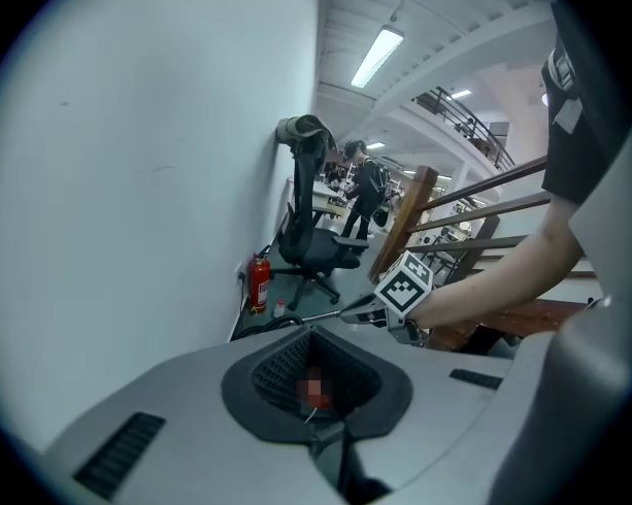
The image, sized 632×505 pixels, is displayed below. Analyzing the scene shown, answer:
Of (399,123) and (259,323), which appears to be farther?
(399,123)

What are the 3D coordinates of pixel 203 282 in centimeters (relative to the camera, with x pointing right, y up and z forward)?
(-35.8, -9.8, 42.7)

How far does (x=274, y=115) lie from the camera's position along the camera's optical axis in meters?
0.677

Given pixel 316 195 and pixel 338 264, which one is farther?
pixel 316 195

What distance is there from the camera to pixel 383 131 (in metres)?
3.302

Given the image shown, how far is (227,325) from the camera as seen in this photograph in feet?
2.298

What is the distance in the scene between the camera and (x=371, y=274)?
1865mm

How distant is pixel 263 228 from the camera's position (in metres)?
1.159

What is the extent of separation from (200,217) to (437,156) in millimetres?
5398

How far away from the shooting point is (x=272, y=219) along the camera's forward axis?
4.862 ft

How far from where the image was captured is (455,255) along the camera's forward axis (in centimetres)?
210.4

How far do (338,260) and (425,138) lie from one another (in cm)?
397.8

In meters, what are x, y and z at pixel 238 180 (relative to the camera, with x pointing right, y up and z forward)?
(-0.298, 0.279, 0.534)

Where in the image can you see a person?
[371,194]

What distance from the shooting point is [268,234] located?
1.445m

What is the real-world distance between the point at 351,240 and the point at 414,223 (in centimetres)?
92.1

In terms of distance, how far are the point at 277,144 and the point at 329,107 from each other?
10.827ft

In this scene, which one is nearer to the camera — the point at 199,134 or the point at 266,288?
the point at 199,134
